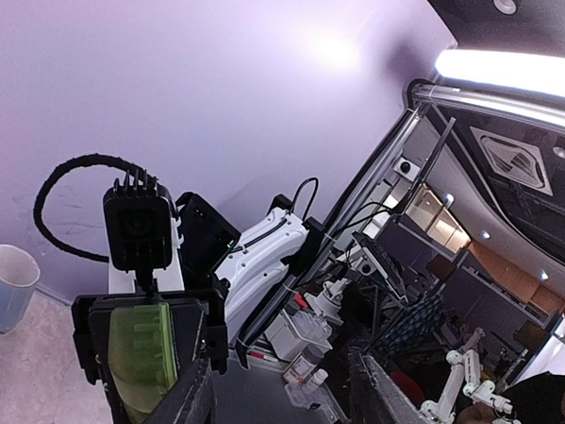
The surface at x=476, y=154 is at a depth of 381 centimetres.
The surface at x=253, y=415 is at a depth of 57 centimetres.
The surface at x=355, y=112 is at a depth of 65 centimetres.
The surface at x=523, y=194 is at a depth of 352 centimetres.
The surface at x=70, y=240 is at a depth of 54 centimetres.
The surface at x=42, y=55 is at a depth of 40 centimetres.
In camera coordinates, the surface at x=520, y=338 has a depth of 247 centimetres.
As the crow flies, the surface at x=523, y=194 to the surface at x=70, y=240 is 460 centimetres.
